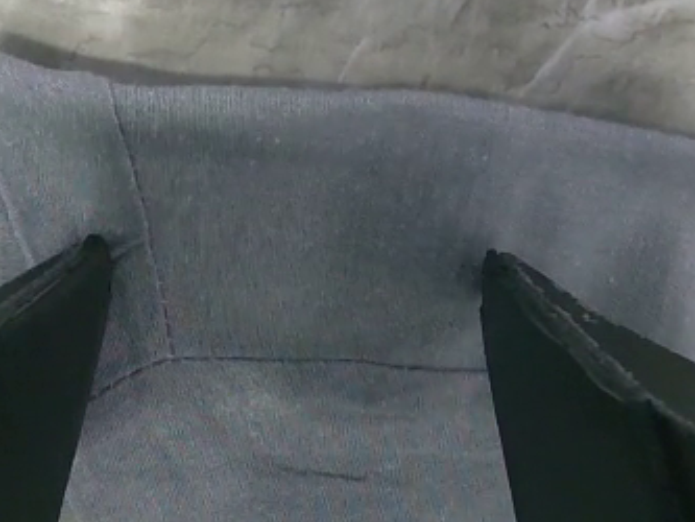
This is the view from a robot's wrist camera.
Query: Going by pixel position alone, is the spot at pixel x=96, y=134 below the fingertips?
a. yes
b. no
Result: b. no
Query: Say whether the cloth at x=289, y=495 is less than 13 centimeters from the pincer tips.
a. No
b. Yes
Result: b. Yes
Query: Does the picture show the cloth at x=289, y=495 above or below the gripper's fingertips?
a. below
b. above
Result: a. below
